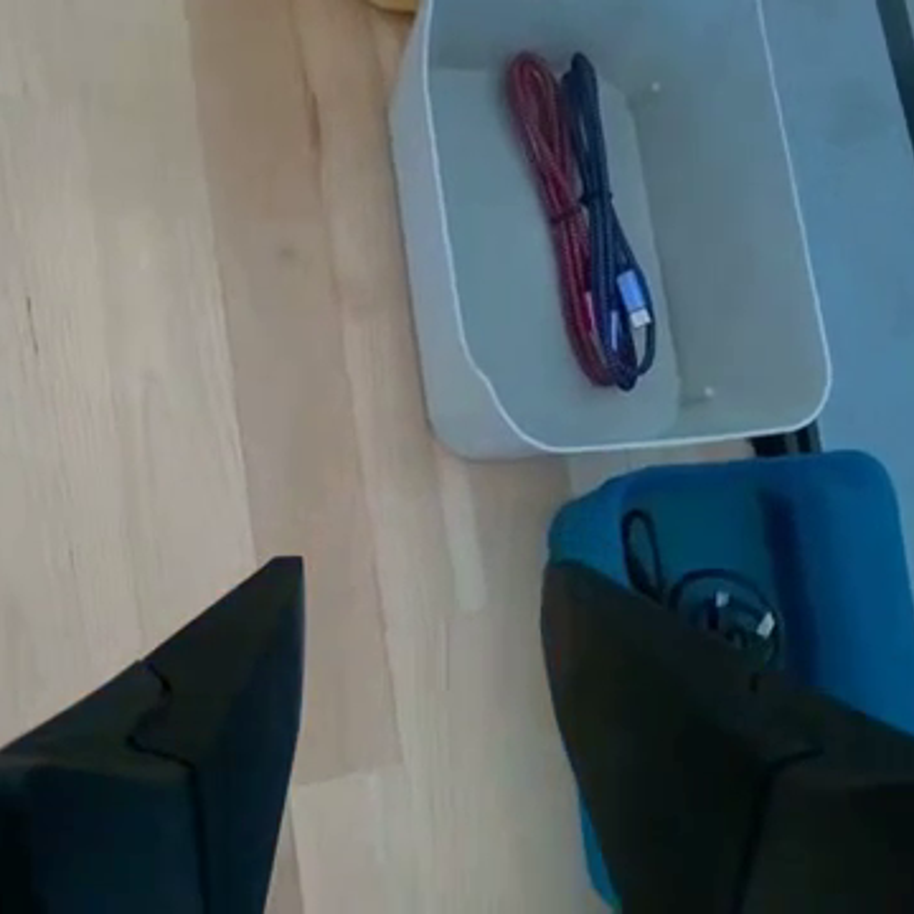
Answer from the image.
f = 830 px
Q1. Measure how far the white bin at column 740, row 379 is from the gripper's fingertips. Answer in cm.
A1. about 28.3 cm

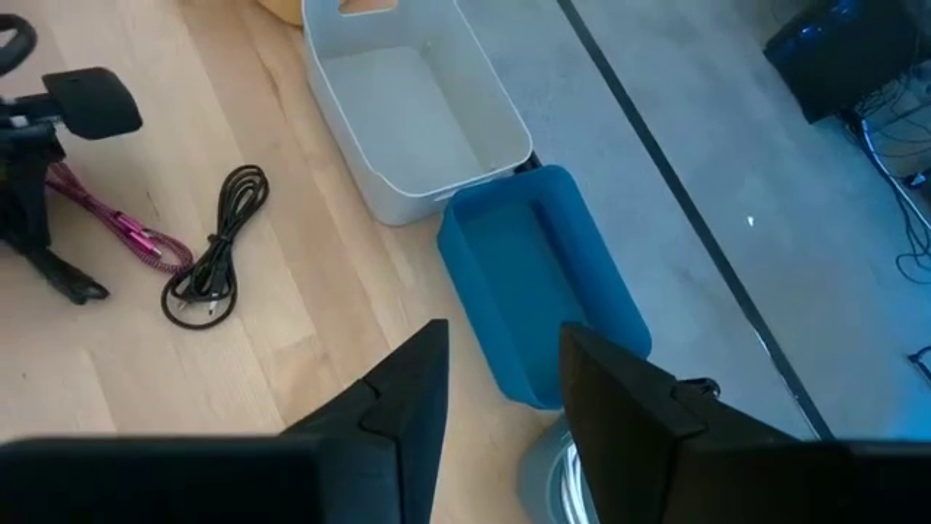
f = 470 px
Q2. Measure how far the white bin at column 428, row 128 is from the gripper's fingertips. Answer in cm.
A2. about 38.6 cm

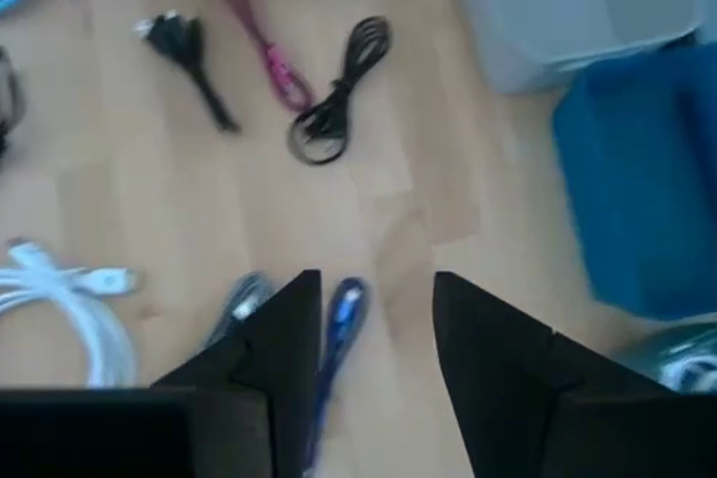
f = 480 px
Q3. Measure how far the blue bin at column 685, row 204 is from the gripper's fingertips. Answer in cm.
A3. about 39.4 cm

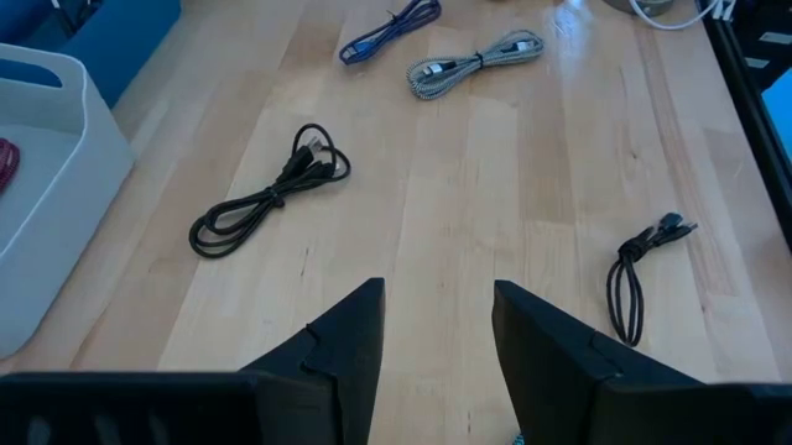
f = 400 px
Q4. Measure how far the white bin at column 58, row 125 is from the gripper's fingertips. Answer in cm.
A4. about 36.9 cm

